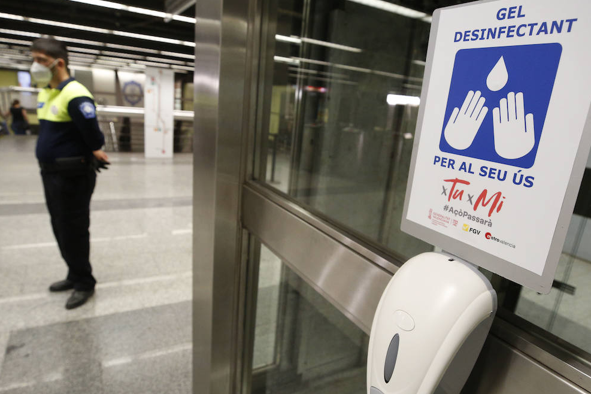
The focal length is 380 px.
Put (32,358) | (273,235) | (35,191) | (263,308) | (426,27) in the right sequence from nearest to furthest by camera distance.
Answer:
(273,235), (426,27), (263,308), (32,358), (35,191)

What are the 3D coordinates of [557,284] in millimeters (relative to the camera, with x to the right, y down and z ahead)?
(685, 229, 954)

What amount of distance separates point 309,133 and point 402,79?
0.45 metres

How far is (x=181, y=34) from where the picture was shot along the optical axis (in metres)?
9.73

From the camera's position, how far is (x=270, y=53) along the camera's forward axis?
1.31 m

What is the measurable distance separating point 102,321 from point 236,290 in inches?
59.6

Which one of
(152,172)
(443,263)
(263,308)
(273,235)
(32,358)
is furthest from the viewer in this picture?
(152,172)

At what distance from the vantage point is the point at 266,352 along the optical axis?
5.58 ft

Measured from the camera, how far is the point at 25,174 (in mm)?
6062

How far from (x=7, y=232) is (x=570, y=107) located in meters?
4.60

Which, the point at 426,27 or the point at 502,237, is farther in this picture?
the point at 426,27

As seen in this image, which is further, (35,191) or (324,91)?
(35,191)

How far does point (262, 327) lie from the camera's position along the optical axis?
1652 millimetres

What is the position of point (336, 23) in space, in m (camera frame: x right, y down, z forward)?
(0.17, -0.72, 1.59)

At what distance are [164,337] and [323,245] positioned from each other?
1880 mm

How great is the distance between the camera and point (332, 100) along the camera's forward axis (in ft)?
5.60

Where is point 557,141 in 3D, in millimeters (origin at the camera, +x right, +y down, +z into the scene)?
(261, -54, 368)

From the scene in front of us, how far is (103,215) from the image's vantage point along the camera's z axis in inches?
172

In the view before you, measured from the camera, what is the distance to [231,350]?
1530mm

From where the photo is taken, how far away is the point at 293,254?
1040mm

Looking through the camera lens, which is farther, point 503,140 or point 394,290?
point 394,290

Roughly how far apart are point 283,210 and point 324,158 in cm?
64

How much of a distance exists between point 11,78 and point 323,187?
32.6m
